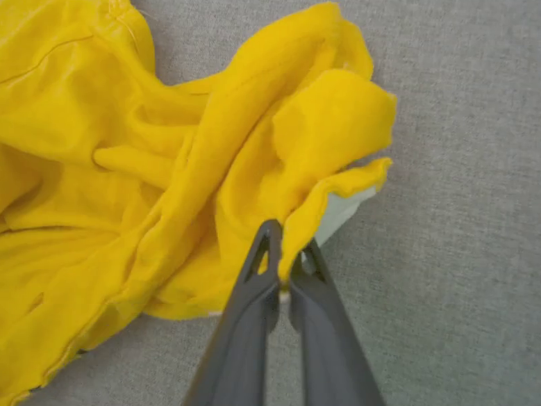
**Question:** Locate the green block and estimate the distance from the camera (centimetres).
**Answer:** Not found.

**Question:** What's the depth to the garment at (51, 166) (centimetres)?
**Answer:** 16.6 centimeters.

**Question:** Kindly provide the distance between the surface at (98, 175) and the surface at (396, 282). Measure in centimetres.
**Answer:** 13.9 centimeters.

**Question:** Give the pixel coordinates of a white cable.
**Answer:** No white cable in this image.

